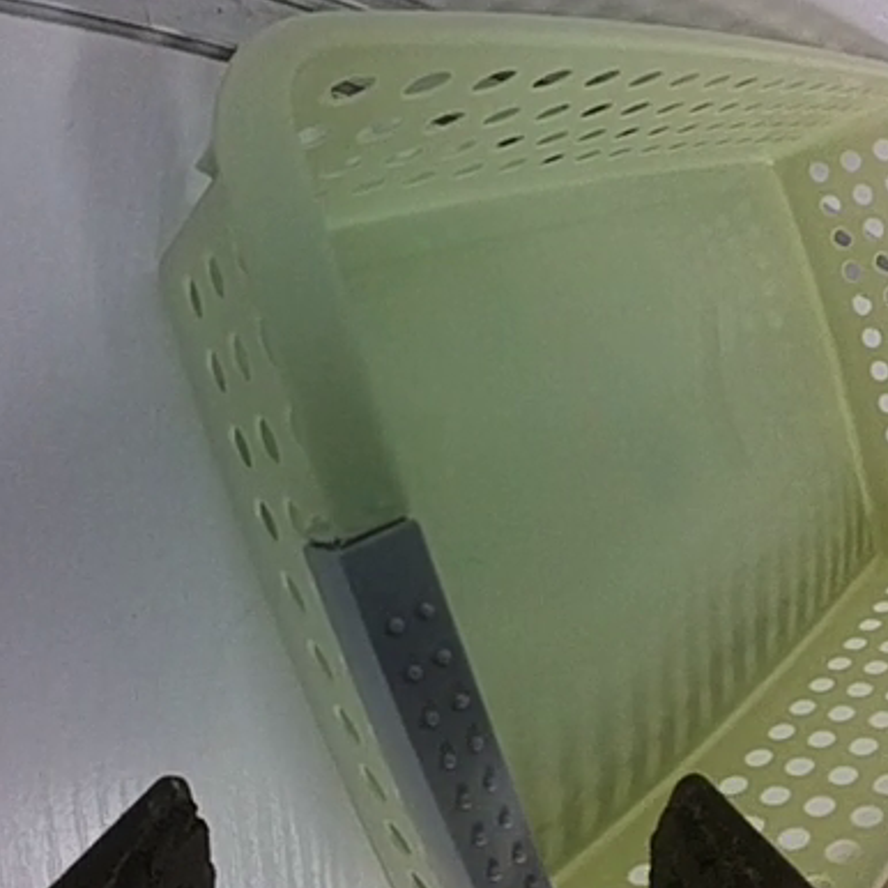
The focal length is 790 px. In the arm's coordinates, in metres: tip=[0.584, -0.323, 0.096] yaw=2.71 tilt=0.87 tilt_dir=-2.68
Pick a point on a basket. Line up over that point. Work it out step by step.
Basket: at (615, 500)
Spot straight below the gripper: (433, 823)
Error right in the image: about 0.116 m
Error up in the image: about 0.054 m
Image right, in the arm's axes = (cos(yaw), sin(yaw)) = (cos(2.71), sin(2.71)) = (-0.908, 0.418)
Image up, in the arm's axes = (-sin(yaw), cos(yaw)) = (-0.418, -0.908)
Move = error right * image right + error up * image up = 0.116 * (-0.908, 0.418) + 0.054 * (-0.418, -0.908) = (-0.128, -0.001) m
Goal = tip + move = (0.584, -0.323) + (-0.128, -0.001) = (0.456, -0.324) m
Length of the move = sqrt((-0.128)^2 + (-0.001)^2) = 0.128 m
Already lined up (within 0.02 m)? 0.128 >= 0.02, so no
